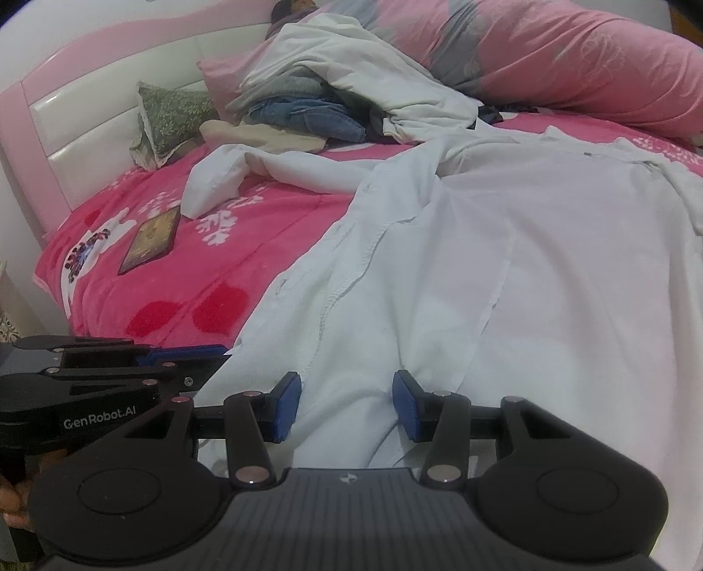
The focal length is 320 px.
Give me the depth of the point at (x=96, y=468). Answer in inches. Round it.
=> 2
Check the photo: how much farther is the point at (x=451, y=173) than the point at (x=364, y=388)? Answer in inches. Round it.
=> 7
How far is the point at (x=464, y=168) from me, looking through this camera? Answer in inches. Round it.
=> 13
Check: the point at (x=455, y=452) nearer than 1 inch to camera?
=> no
